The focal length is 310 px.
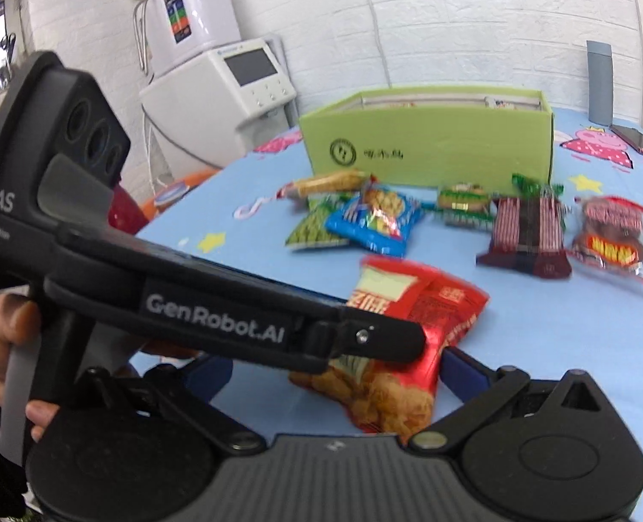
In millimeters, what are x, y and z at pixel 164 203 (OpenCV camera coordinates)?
(-430, -158, 787)

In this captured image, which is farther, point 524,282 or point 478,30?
point 478,30

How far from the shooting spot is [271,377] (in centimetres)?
18.7

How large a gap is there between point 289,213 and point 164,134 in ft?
2.692

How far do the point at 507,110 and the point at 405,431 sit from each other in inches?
10.49

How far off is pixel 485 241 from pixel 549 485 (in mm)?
229

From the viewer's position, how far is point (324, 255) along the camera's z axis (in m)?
0.275

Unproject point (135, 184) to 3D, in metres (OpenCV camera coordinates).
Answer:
(-0.683, -0.283, 0.999)

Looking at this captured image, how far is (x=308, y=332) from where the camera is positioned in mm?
87

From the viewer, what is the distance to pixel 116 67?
793 millimetres

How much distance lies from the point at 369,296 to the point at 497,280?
10.6 cm

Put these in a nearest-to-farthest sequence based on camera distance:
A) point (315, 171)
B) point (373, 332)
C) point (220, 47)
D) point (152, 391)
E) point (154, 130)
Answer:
1. point (152, 391)
2. point (373, 332)
3. point (315, 171)
4. point (220, 47)
5. point (154, 130)

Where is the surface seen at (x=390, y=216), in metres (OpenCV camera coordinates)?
(0.056, -0.037, 0.255)

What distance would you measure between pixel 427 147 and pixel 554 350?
229 mm

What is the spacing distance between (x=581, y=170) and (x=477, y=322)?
29.6cm

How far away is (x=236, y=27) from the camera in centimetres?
71.0

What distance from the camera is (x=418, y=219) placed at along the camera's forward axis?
276 mm

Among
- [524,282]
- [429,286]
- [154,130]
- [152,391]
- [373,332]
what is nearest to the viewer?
[152,391]

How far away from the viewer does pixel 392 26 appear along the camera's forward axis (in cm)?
61.8

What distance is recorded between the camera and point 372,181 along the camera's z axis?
0.317m

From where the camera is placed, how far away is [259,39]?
75.1cm

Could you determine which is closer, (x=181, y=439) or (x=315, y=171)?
(x=181, y=439)

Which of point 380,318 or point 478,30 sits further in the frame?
point 478,30
